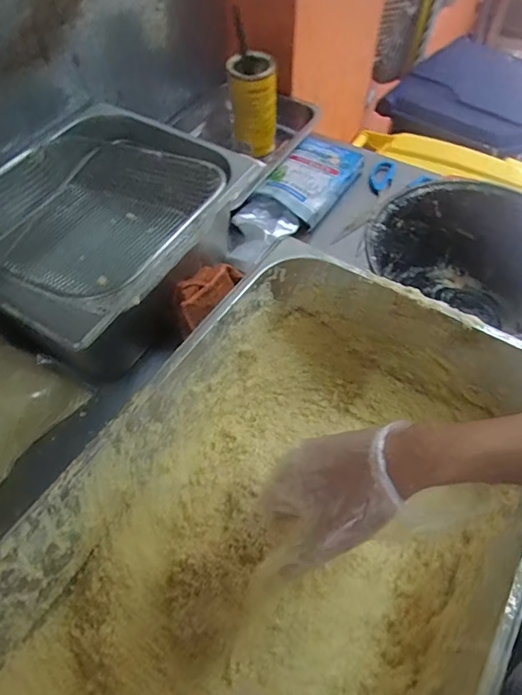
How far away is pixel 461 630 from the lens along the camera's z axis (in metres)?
0.352

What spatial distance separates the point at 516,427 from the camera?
30.7cm

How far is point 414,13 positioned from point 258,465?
4.295 ft

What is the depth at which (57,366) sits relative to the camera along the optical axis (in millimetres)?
554

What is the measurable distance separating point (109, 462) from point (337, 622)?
23.2 cm

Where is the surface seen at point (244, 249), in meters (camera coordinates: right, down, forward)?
(-0.023, -0.136, 0.664)

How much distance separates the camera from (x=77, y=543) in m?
0.405

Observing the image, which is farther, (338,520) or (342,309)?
(342,309)

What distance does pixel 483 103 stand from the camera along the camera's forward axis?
3.901ft

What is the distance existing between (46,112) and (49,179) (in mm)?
79

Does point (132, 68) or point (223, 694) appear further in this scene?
point (132, 68)

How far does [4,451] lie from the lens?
502 mm

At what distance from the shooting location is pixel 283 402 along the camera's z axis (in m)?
0.539

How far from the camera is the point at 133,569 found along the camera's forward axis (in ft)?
1.392

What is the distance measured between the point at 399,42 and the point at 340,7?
11.57 inches

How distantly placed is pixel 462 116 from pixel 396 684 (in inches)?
49.38

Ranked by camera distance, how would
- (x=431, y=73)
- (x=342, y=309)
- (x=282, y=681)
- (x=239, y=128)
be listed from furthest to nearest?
(x=431, y=73)
(x=239, y=128)
(x=342, y=309)
(x=282, y=681)

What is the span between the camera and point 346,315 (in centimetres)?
52.6

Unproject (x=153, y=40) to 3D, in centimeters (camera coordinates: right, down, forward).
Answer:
(-15.7, -44.9, 70.1)

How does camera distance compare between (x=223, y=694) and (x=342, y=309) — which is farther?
(x=342, y=309)

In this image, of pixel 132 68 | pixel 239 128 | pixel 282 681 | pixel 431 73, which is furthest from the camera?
pixel 431 73

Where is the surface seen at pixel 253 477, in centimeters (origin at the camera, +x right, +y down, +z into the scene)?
(-0.8, 12.4, 45.9)

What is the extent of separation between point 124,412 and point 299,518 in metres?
0.169
